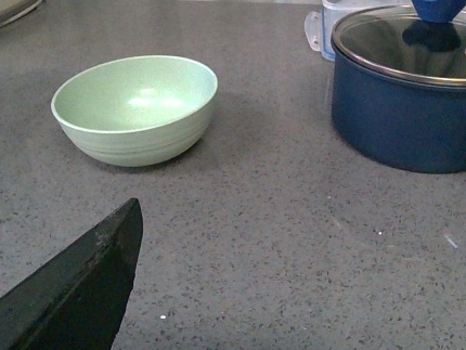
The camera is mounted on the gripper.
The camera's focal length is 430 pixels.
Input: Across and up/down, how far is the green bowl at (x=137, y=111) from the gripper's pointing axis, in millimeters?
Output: left: 144 mm; down: 138 mm
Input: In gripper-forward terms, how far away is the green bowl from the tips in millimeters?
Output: 288 mm
